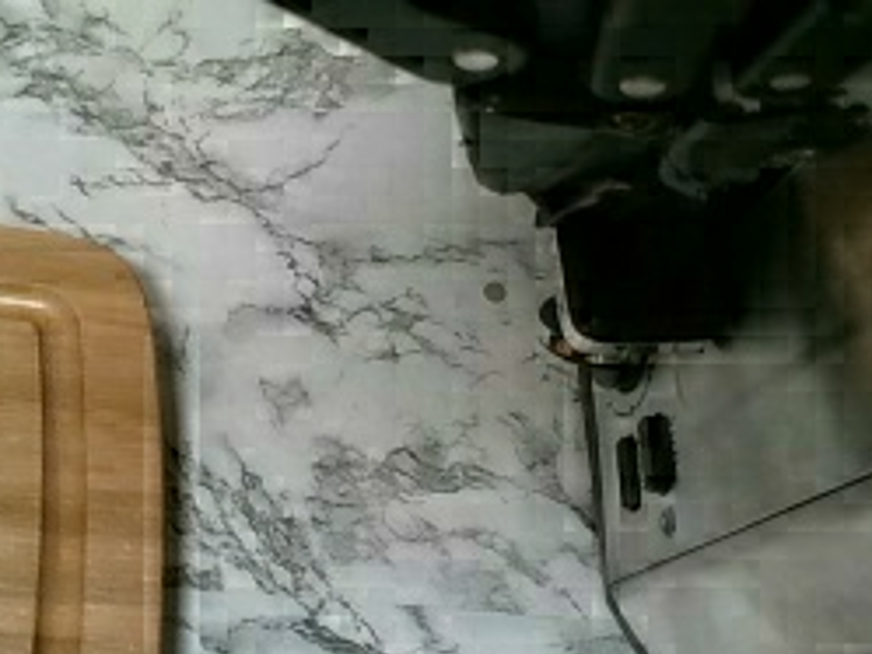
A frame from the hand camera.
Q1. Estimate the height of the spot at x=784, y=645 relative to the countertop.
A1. Roughly 8.2 centimeters.

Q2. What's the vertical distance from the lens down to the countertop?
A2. Roughly 26.2 centimeters.

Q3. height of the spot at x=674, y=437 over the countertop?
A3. Roughly 7.0 centimeters.

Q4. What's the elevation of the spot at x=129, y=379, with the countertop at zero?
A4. Roughly 1.8 centimeters.

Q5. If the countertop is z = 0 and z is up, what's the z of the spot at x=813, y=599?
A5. Roughly 9.9 centimeters.

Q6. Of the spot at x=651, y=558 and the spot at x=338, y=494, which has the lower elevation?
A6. The spot at x=338, y=494.

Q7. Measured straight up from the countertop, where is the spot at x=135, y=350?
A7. Roughly 1.8 centimeters.

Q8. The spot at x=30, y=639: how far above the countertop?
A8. Roughly 1.7 centimeters.

